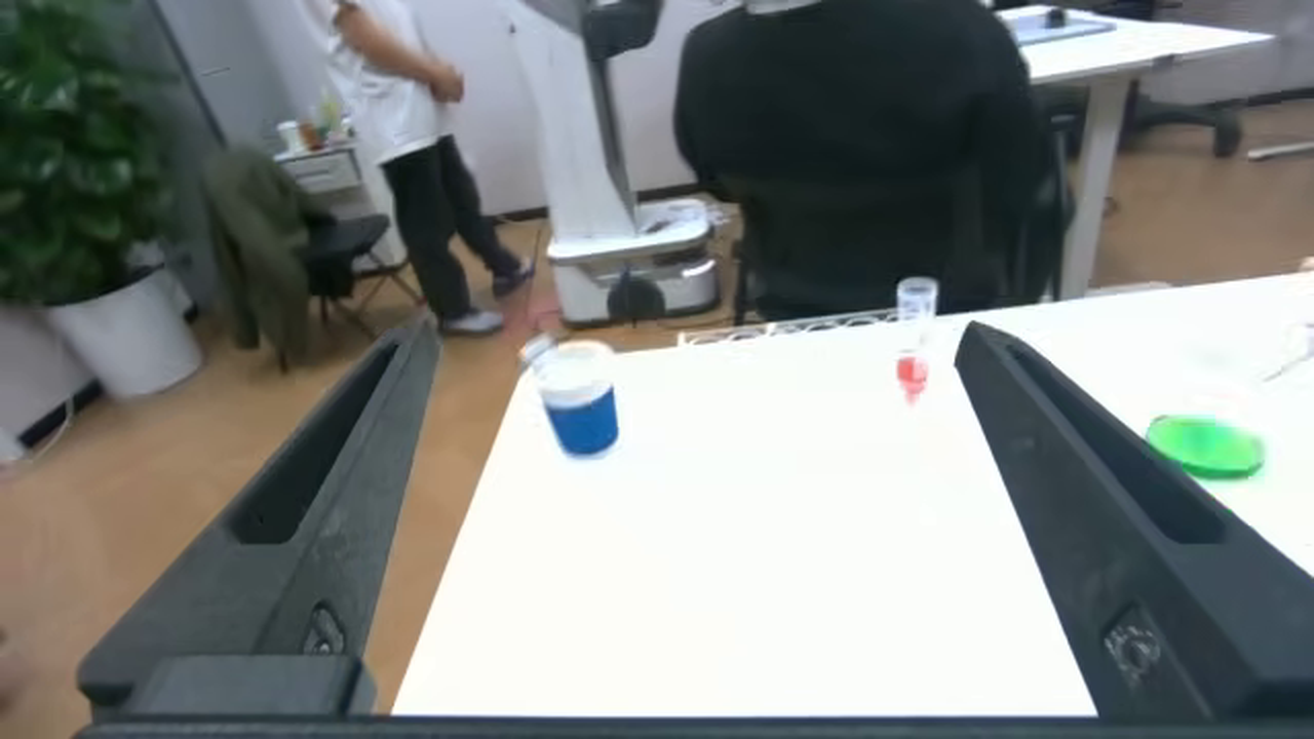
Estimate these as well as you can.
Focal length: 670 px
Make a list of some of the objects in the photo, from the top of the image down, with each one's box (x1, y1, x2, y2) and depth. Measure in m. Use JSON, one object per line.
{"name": "green potted plant", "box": [0, 0, 201, 398], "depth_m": 2.100}
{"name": "white desk", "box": [1022, 18, 1273, 298], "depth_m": 1.564}
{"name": "dark green jacket", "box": [203, 148, 333, 361], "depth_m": 2.241}
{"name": "white drawer cabinet", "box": [281, 150, 363, 195], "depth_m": 2.887}
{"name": "black office chair", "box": [723, 166, 1010, 324], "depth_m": 1.199}
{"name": "white robot base", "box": [548, 199, 721, 326], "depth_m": 2.299}
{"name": "black office chair", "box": [298, 216, 425, 339], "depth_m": 2.308}
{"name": "white desk", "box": [394, 277, 1314, 716], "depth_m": 0.518}
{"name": "tube with red liquid", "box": [897, 277, 938, 404], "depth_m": 0.542}
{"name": "cup with blue liquid", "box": [521, 337, 618, 458], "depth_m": 0.615}
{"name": "dish with green liquid", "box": [1146, 417, 1265, 480], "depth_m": 0.493}

